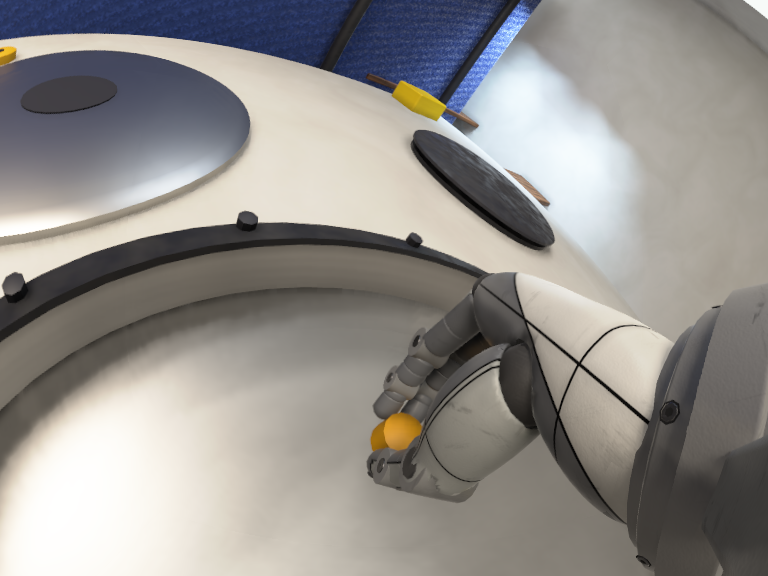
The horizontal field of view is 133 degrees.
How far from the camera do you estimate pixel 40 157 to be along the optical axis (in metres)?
0.215

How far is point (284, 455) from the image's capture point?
0.205 meters

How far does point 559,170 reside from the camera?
2.212 m

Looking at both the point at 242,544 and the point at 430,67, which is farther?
the point at 430,67

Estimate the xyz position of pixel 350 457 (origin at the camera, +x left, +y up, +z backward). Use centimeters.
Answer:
(2.6, -12.9, -22.8)

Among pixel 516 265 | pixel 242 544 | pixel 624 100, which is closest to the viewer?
pixel 242 544

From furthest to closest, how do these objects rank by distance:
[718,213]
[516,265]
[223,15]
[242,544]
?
[718,213] → [223,15] → [516,265] → [242,544]

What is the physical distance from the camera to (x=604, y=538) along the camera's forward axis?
10.67 inches

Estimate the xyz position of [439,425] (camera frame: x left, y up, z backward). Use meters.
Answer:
(-0.016, -0.040, -0.090)

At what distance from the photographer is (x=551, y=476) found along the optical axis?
309 mm

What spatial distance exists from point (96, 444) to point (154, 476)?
44mm

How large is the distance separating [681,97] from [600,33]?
818 millimetres

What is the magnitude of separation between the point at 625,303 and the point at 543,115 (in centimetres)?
176.3

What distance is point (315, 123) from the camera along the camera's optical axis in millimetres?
691

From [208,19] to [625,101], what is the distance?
104.89 inches

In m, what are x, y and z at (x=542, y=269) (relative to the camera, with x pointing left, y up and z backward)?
(-0.417, 0.049, -0.801)

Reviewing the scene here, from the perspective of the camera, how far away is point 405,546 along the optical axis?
0.635ft

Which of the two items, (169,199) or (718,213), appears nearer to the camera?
(169,199)

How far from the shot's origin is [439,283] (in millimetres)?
369

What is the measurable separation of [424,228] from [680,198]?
229.7cm

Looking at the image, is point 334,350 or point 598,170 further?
point 598,170

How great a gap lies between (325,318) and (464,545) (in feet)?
0.798

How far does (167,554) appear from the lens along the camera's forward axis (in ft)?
0.387
